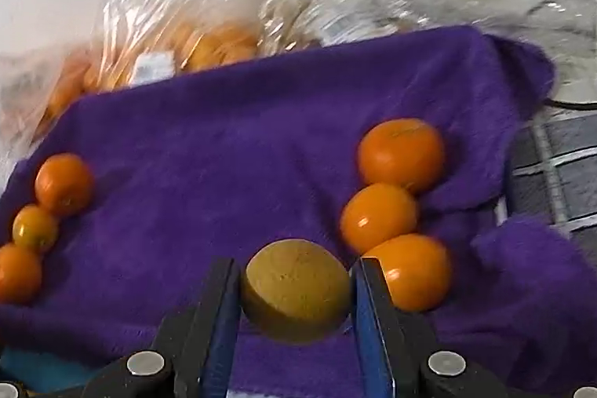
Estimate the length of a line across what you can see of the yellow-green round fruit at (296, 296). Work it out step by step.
True span ≈ 2.5 cm
Endpoints: (296, 239), (296, 342)
Apparent span = 342 − 239 = 103 px
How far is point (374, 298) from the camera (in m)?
0.098
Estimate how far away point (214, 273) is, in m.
0.108
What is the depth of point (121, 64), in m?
0.439
